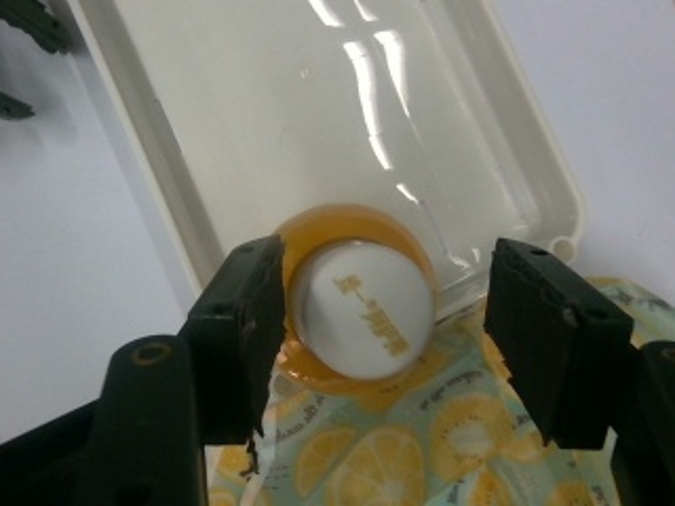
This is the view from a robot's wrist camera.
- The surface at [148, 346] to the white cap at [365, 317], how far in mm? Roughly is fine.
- Roughly 75 millimeters.
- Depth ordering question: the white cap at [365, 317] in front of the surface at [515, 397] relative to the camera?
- Yes.
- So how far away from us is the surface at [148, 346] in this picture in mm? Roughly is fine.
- Roughly 70 millimeters.
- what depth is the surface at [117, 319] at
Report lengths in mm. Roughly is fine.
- Roughly 254 millimeters.
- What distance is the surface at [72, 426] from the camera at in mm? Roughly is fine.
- Roughly 65 millimeters.
